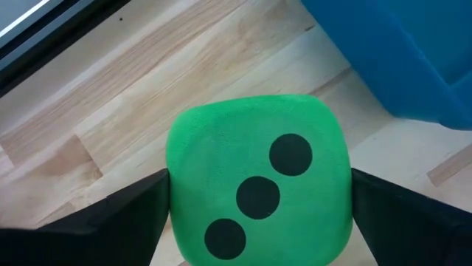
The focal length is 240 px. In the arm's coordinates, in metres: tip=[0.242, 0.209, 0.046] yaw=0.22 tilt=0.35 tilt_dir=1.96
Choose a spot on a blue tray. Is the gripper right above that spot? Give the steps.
Blue tray: pixel (402, 39)
Going straight down, the gripper lands at: (260, 176)
Gap right in the picture ≈ 0.063 m
Gap up in the picture ≈ 0.061 m
Picture right, in the arm's axes = (cos(yaw), sin(yaw)) = (cos(0.22), sin(0.22)) = (0.976, 0.218)
Picture up, in the arm's axes = (-sin(yaw), cos(yaw)) = (-0.218, 0.976)
Move = gap right * picture right + gap up * picture up = 0.063 * (0.976, 0.218) + 0.061 * (-0.218, 0.976) = (0.048, 0.073) m
New position = tip + move = (0.242, 0.209) + (0.048, 0.073) = (0.290, 0.282) m
Distance to move = sqrt(0.048^2 + 0.073^2) = 0.087 m
Lined up (within 0.02 m)? 0.087 >= 0.02, so no
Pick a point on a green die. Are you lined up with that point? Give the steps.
Green die: pixel (258, 158)
Going straight down, the gripper lands at: (260, 176)
Gap right in the picture ≈ -0.001 m
Gap up in the picture ≈ 0.009 m
Picture right, in the arm's axes = (cos(yaw), sin(yaw)) = (cos(0.22), sin(0.22)) = (0.976, 0.218)
Picture up, in the arm's axes = (-sin(yaw), cos(yaw)) = (-0.218, 0.976)
Move = gap right * picture right + gap up * picture up = -0.001 * (0.976, 0.218) + 0.009 * (-0.218, 0.976) = (-0.003, 0.009) m
New position = tip + move = (0.242, 0.209) + (-0.003, 0.009) = (0.239, 0.218) m
Distance to move = sqrt((-0.003)^2 + 0.009^2) = 0.009 m
Lined up (within 0.02 m)? 0.009 < 0.02, so yes
